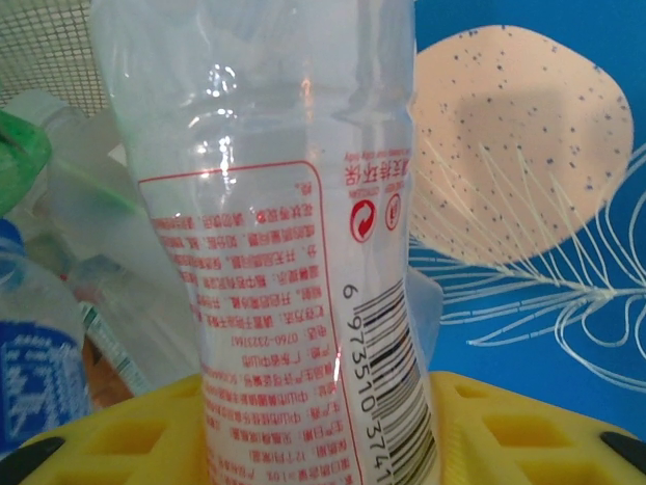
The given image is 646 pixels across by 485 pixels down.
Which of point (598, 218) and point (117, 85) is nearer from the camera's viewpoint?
point (117, 85)

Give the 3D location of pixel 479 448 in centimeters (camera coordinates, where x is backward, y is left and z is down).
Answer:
(-6.0, -2.3, 3.1)

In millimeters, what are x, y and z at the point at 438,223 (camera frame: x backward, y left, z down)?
(-324, -92, -15)

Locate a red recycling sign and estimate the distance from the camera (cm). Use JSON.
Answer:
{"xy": [364, 223], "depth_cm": 6.0}

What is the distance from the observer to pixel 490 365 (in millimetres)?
380

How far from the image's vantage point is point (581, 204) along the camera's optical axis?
27.9cm

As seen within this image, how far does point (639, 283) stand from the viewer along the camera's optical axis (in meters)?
0.293

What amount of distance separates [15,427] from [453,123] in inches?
10.90

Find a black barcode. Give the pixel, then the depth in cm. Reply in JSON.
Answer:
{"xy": [394, 355], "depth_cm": 6.3}

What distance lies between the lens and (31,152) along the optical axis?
137 millimetres

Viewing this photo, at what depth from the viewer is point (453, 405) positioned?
7.3cm

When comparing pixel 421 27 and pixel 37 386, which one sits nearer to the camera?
pixel 37 386

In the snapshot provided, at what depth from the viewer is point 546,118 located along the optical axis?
10.20 inches

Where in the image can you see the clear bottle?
[271, 199]

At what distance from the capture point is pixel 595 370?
13.52 inches

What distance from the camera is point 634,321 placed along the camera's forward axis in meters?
0.309

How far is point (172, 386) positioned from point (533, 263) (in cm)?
30.1

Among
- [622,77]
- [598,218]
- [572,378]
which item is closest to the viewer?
[622,77]

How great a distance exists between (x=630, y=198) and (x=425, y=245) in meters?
0.142

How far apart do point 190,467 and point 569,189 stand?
0.294 meters
